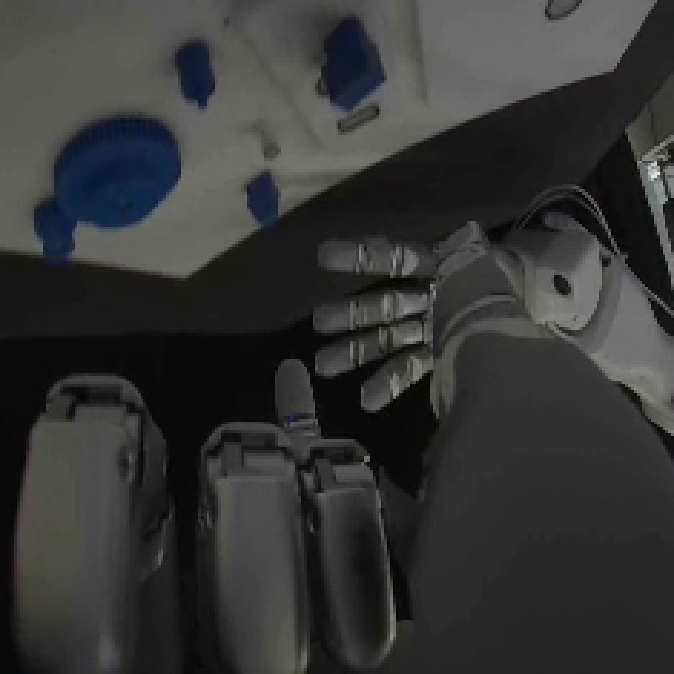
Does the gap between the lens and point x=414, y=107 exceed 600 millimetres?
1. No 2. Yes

1

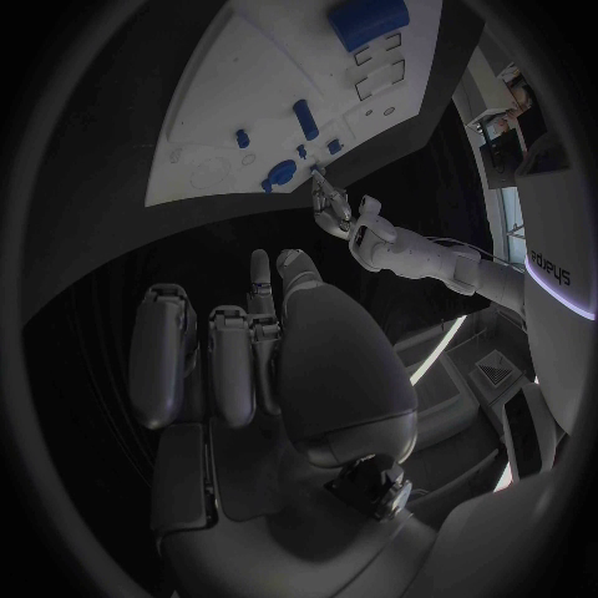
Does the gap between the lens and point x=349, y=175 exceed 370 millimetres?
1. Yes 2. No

1

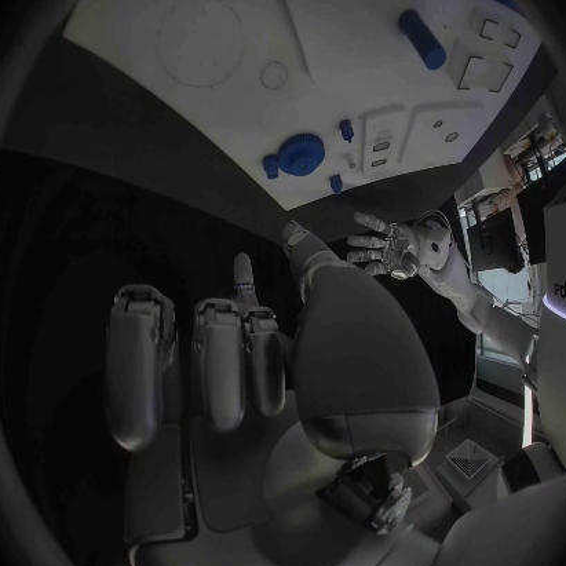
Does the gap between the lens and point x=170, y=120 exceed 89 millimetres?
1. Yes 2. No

1

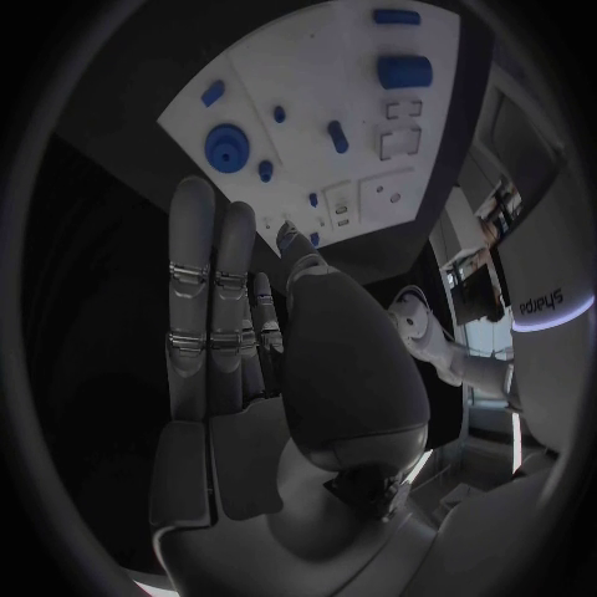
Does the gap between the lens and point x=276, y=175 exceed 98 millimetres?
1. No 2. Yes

2

